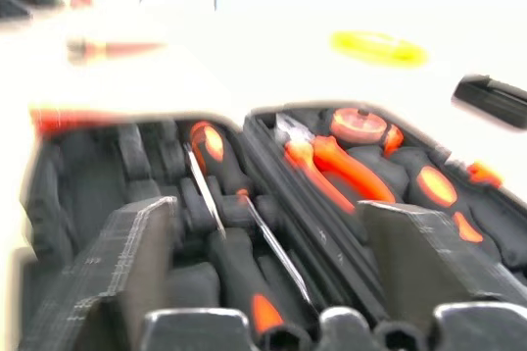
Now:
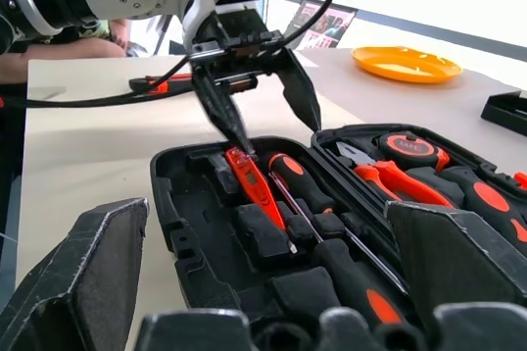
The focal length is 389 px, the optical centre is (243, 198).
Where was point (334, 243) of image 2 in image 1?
[234, 234]
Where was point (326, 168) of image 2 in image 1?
[252, 142]
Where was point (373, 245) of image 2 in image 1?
[286, 237]
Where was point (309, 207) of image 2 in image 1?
[220, 186]
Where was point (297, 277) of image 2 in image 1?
[172, 276]
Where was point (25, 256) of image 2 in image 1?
out of view
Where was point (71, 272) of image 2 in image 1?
on the gripper
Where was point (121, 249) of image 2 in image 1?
on the gripper
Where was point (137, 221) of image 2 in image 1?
on the gripper
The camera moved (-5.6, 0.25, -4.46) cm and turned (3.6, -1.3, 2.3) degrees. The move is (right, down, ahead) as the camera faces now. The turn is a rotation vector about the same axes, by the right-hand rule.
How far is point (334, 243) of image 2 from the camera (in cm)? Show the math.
Same point in image 1: (234, 234)
Lens distortion: small
Without the rotation = (234, 234) rotated by (-3.6, 1.3, -2.3) degrees = (245, 259)
Disparity in x = 245 - 334 = -89 px
Pixels from centre = 245 - 243 = 2 px
Depth = (focal length * move right - pixels from centre * move ahead) / disparity = (389 * (-5.6) - 2 * (-4.46)) / (-89) = (-2178.4 - (-8.92)) / (-89) = -2169.48 / (-89) = 24.4 cm
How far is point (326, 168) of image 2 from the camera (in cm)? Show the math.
Same point in image 1: (252, 142)
Lens distortion: small
Without the rotation = (252, 142) rotated by (-3.6, 1.3, -2.3) degrees = (259, 166)
Disparity in x = 259 - 326 = -67 px
Pixels from centre = 259 - 243 = 16 px
Depth = (focal length * move right - pixels from centre * move ahead) / disparity = (389 * (-5.6) - 16 * (-4.46)) / (-67) = (-2178.4 - (-71.36)) / (-67) = -2107.04 / (-67) = 31.4 cm
